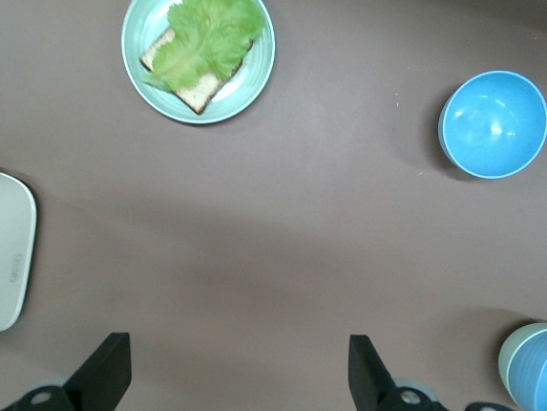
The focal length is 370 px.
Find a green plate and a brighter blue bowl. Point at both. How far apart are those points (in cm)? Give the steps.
Green plate: at (145, 21), depth: about 49.1 cm
Brighter blue bowl: at (494, 121), depth: about 49.9 cm
Offset in the image plane: about 48.9 cm
Depth offset = 49.9 - 49.1 = 0.8 cm
Straight-line distance = sqrt(offset in the image plane^2 + depth offset^2) = sqrt(48.9^2 + 0.8^2) = 48.9 cm
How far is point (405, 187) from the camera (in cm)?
52.3
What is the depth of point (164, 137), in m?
0.519
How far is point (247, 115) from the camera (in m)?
0.515
